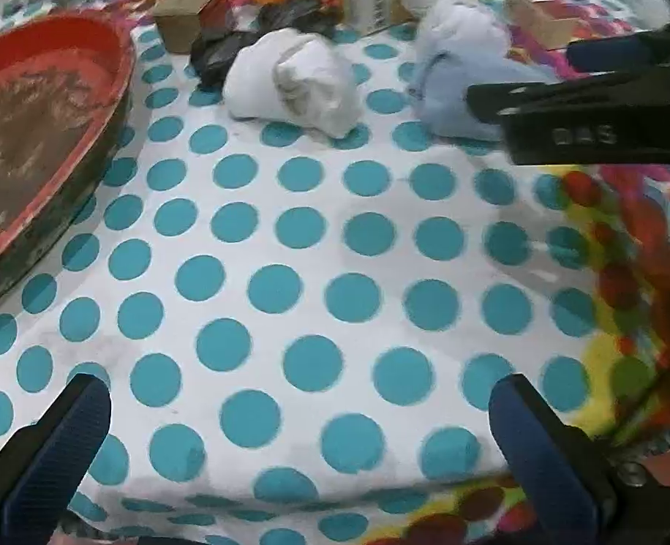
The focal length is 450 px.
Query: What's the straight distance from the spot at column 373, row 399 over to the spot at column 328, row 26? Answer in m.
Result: 0.239 m
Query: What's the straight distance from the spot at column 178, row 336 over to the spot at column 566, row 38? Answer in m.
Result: 0.329 m
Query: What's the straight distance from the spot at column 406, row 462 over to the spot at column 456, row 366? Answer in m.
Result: 0.044 m
